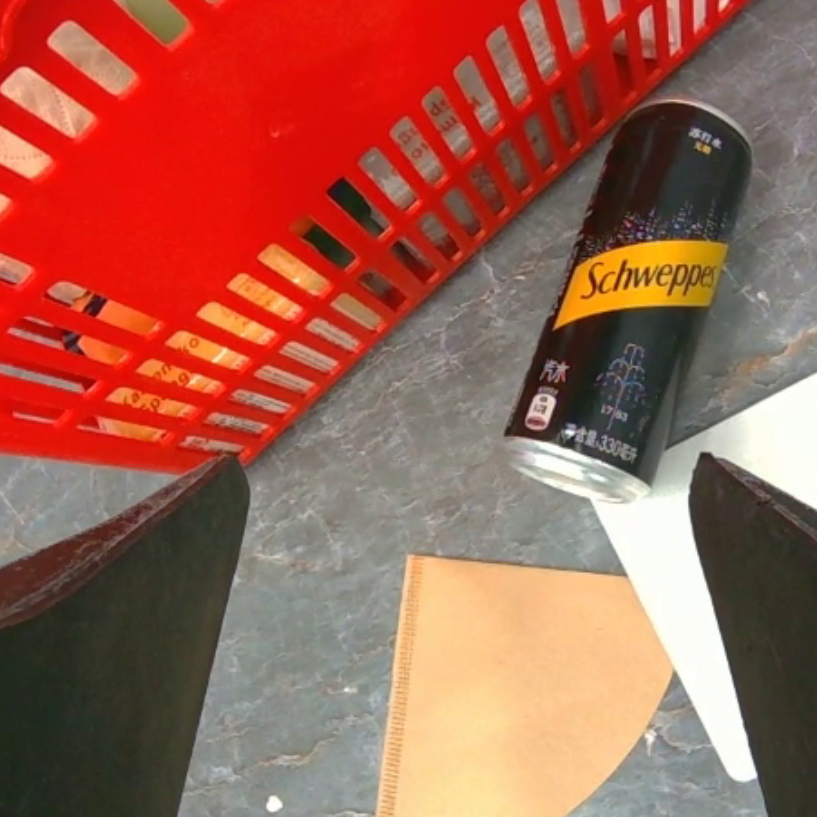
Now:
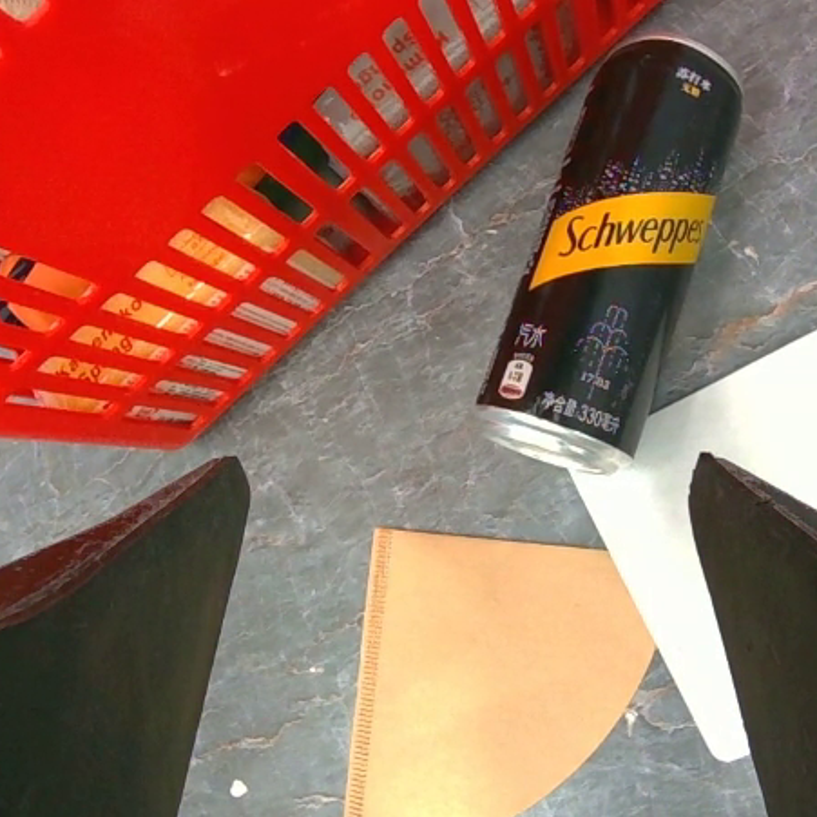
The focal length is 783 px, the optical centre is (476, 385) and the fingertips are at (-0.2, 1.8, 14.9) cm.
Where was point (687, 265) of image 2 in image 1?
[701, 307]
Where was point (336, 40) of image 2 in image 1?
[379, 105]
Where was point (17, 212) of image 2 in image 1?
[100, 257]
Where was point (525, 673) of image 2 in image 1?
[549, 694]
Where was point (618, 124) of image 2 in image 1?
[636, 178]
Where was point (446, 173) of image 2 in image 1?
[478, 223]
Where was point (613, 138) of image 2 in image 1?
[631, 191]
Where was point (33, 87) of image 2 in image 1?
[120, 149]
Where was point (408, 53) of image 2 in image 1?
[444, 116]
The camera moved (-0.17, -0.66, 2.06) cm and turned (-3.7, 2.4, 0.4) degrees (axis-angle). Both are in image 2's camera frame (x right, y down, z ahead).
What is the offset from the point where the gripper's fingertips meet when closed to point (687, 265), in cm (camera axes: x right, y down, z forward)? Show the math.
In image 1: (701, 307)
Lens distortion: small
With the camera's turn undone = (701, 307) rotated by (3.7, -2.4, -0.4) degrees = (667, 255)
Shift in x = 667 − 687 = -20 px
Pixels from centre = 667 − 476 = 191 px
Depth = (focal length × move right − pixels from centre × move ahead) / shift = (783 × (-0.17) − 191 × 2.06) / (-20) = (-133.11 − 393.46) / (-20) = -526.57 / (-20) = 26.3 cm
Right of the camera = (x − centre x) × depth / focal length = (687 − 476) × 26.3 / 783 = 7.1 cm
Down from the camera = (y − centre y) × depth / focal length = (265 − 385) × 26.3 / 783 = -4.0 cm
Offset = (right, down, depth) − fingertips = (7.1, -4.0, 26.3) − (-0.2, 1.8, 14.9) = (7.3, -5.8, 11.4) cm
Would closing now pinch that exact spot? no
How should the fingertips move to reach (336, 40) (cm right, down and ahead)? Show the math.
In image 1: (379, 105)
Lens distortion: small
With the camera's turn undone = (379, 105) rotated by (3.7, -2.4, -0.4) degrees = (340, 45)
Shift in y = 45 − 40 = 5 px, too small to triangulate
Depth by eye ≈ 22.5 cm
Right of the camera = (x − centre x) × depth / focal length = (336 − 476) × 22.5 / 783 = -4.0 cm
Down from the camera = (y − centre y) × depth / focal length = (40 − 385) × 22.5 / 783 = -9.9 cm
Offset = (right, down, depth) − fingertips = (-4.0, -9.9, 22.5) − (-0.2, 1.8, 14.9) = (-3.8, -11.7, 7.6) cm
Would closing now pinch that exact spot? no
